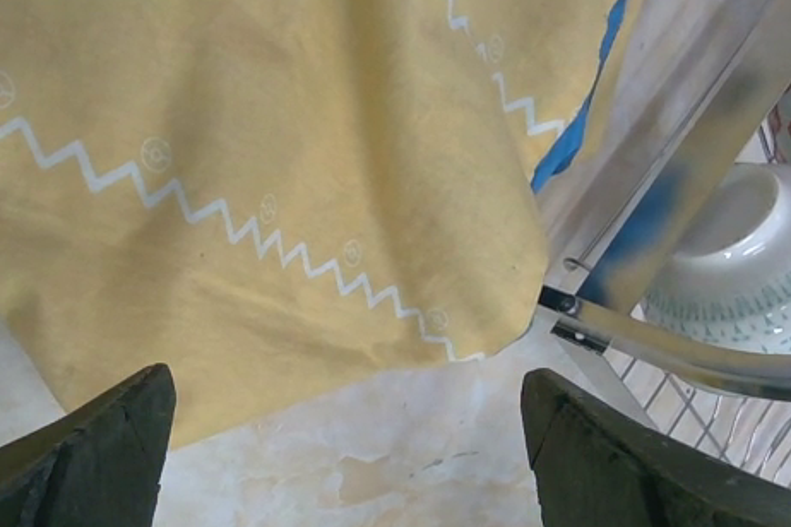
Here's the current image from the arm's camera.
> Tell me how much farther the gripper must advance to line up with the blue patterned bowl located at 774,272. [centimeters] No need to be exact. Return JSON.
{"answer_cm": 10}
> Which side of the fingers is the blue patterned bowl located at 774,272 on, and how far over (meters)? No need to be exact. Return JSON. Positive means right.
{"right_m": 0.17}
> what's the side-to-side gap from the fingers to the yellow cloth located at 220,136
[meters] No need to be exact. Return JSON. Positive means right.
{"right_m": -0.04}
